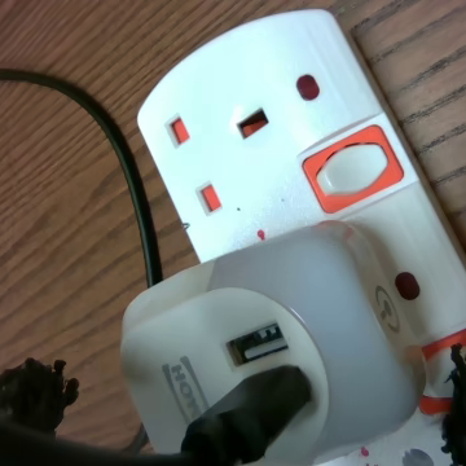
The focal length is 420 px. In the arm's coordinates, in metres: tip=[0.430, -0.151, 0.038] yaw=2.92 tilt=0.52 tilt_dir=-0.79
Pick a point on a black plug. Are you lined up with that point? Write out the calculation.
Black plug: pixel (231, 435)
Spot straight below the gripper: (259, 385)
Error right in the image ≈ 0.010 m (measured in the arm's xy plane; from this camera angle, the point appears left of the landing spot)
Error up in the image ≈ 0.010 m (measured in the arm's xy plane; from this camera angle, the point appears below the landing spot)
Image right, in the arm's axes = (cos(yaw), sin(yaw)) = (cos(2.92), sin(2.92)) = (-0.976, 0.220)
Image up, in the arm's axes = (-sin(yaw), cos(yaw)) = (-0.220, -0.976)
Move = error right × image right + error up × image up = 0.010 × (-0.976, 0.220) + 0.010 × (-0.220, -0.976) = (-0.012, -0.008) m
Target = tip + move = (0.430, -0.151) + (-0.012, -0.008) = (0.418, -0.159) m
Distance to move = √((-0.012)² + (-0.008)²) = 0.014 m
Lined up (within 0.02 m)? 0.014 < 0.02, so yes
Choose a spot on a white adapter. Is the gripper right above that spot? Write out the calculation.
White adapter: pixel (291, 303)
Spot straight below the gripper: (259, 385)
Error right in the image ≈ 0.011 m
Error up in the image ≈ 0.024 m
Image right, in the arm's axes = (cos(yaw), sin(yaw)) = (cos(2.92), sin(2.92)) = (-0.976, 0.220)
Image up, in the arm's axes = (-sin(yaw), cos(yaw)) = (-0.220, -0.976)
Move = error right × image right + error up × image up = 0.011 × (-0.976, 0.220) + 0.024 × (-0.220, -0.976) = (-0.016, -0.021) m
Target = tip + move = (0.430, -0.151) + (-0.016, -0.021) = (0.414, -0.172) m
Distance to move = √((-0.016)² + (-0.021)²) = 0.026 m
Lined up (within 0.02 m)? 0.026 ≥ 0.02, so no
